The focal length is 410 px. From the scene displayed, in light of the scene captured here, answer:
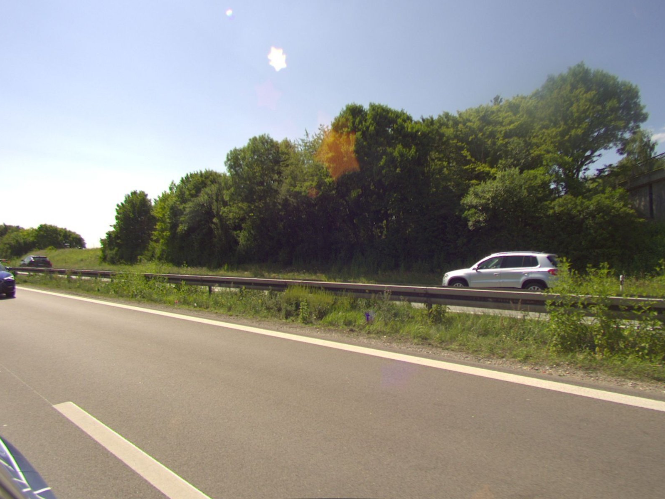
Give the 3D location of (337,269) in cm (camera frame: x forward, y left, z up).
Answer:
(3756, -48, -178)

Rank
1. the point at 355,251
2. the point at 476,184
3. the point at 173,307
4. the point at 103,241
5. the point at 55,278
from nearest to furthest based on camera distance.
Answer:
1. the point at 173,307
2. the point at 55,278
3. the point at 476,184
4. the point at 355,251
5. the point at 103,241

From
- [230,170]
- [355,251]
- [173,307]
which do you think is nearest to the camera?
[173,307]

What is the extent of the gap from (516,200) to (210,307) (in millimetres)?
24341

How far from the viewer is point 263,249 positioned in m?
46.1

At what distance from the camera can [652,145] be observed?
5913 centimetres

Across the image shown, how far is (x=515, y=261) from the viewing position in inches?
1102

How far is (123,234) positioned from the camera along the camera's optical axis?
230 ft

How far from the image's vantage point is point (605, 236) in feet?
79.7

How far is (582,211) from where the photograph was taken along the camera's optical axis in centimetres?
2596

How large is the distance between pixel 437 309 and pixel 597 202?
20735 mm

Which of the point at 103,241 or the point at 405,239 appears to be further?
the point at 103,241

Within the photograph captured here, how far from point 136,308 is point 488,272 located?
2326 centimetres

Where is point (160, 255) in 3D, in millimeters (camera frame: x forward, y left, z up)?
(62058, 25680, -919)

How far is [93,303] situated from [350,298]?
9.12 meters

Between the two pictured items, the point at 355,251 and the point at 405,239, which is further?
the point at 355,251

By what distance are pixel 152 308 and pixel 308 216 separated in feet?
101

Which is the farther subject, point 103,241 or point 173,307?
point 103,241

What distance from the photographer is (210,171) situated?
57954mm

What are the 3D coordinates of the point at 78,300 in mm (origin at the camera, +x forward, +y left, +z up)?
(14546, 8846, -1723)

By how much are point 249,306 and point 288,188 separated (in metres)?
28.8

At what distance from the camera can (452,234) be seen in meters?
31.0

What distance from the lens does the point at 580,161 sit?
92.8 ft
